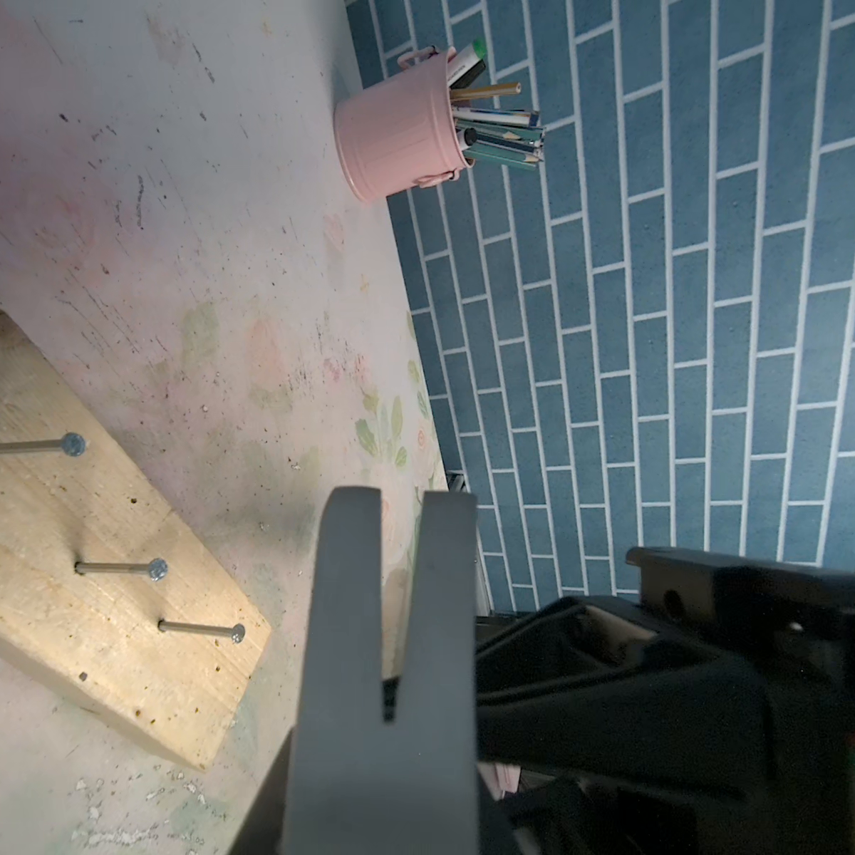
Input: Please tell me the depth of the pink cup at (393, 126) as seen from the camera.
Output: 44.4 cm
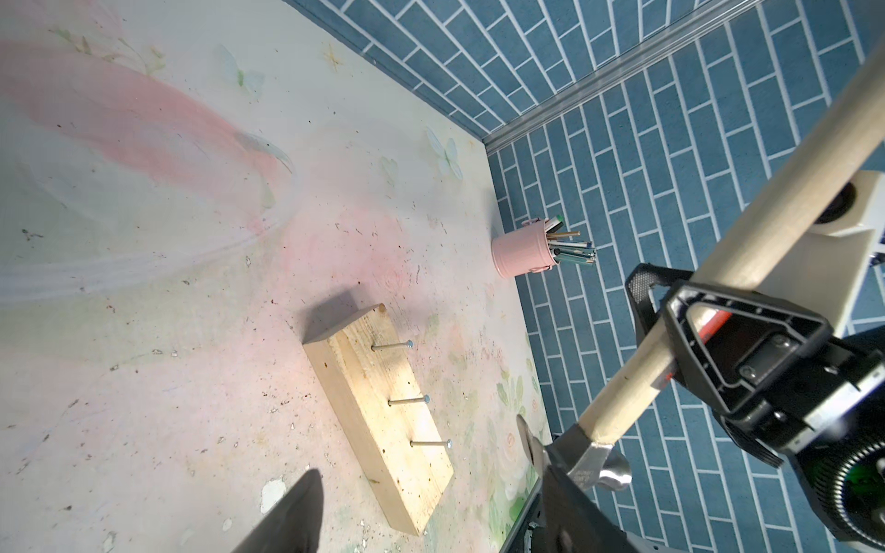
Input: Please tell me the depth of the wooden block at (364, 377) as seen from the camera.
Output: 28.2 cm
